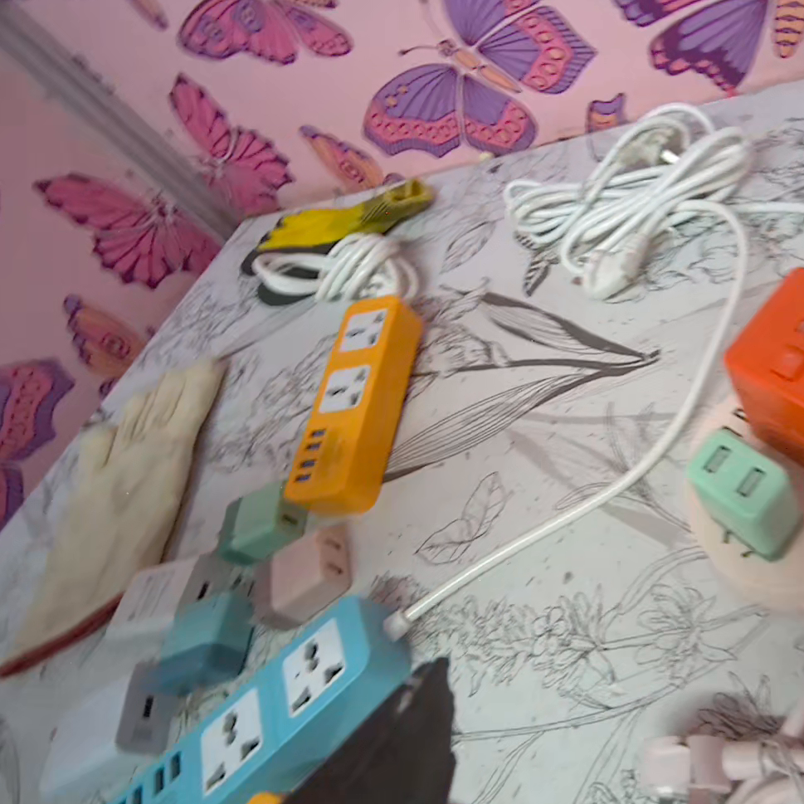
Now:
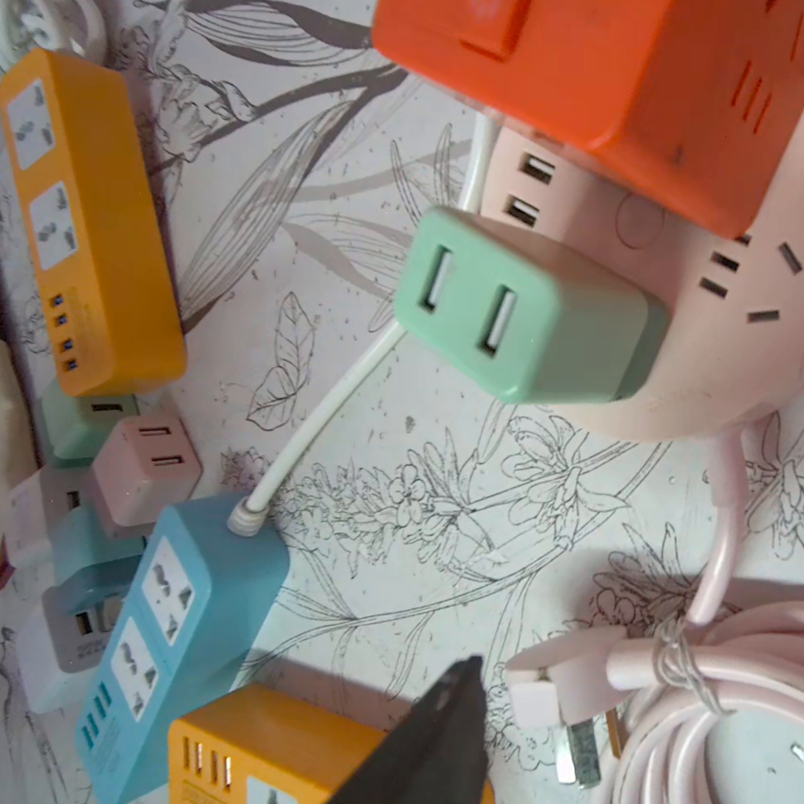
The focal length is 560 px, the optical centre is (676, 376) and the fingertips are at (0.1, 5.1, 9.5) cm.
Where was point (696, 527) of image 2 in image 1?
[785, 681]
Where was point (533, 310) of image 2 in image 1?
[774, 481]
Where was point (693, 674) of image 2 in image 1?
[789, 767]
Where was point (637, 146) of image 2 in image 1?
out of view
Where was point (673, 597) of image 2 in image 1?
[760, 733]
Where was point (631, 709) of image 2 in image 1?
[732, 798]
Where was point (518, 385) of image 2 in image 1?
[756, 514]
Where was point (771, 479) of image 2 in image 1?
out of view
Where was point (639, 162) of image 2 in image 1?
out of view
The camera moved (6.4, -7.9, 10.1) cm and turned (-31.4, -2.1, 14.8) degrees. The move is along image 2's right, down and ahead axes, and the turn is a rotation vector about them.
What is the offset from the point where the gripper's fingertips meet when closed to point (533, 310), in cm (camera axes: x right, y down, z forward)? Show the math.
Same point in image 1: (774, 481)
Lens distortion: small
With the camera's turn undone = (774, 481) rotated by (31.4, 2.1, -14.8) degrees = (786, 132)
Shift in x = 786 − 533 = 253 px
Pixels from centre = 786 − 676 = 110 px
Depth = (focal length × move right − pixels from centre × move ahead) ÷ shift = (560 × 6.4 − 110 × 10.1) ÷ 253 = (3584 − 1111) ÷ 253 = 2473 ÷ 253 = 9.8 cm
Right of the camera = (x − centre x) × depth ÷ focal length = (533 − 676) × 9.8 ÷ 560 = -2.5 cm
Down from the camera = (y − centre y) × depth ÷ focal length = (310 − 376) × 9.8 ÷ 560 = -1.2 cm
Offset = (right, down, depth) − fingertips = (-2.5, -1.2, 9.8) − (0.1, 5.1, 9.5) = (-2.6, -6.3, 0.3) cm
Between the fingers? no
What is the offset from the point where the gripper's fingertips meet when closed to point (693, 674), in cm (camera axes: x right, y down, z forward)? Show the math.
Same point in image 1: (789, 767)
Lens distortion: small
With the camera's turn undone = (789, 767) rotated by (31.4, 2.1, -14.8) degrees = (835, 379)
Shift in y = 379 − 674 = -295 px
Pixels from centre = 379 − 376 = 3 px
Depth = (focal length × move down − pixels from centre × move ahead) ÷ shift = (560 × (-7.9) − 3 × 10.1) ÷ (-295) = (-4424 − 30.3) ÷ (-295) = -4454.3 ÷ (-295) = 15.1 cm
Right of the camera ≈ 0.5 cm
Down from the camera ≈ 7.5 cm
Offset = (right, down, depth) − fingertips = (0.5, 7.5, 15.1) − (0.1, 5.1, 9.5) = (0.4, 2.4, 5.6) cm
Between the fingers? no
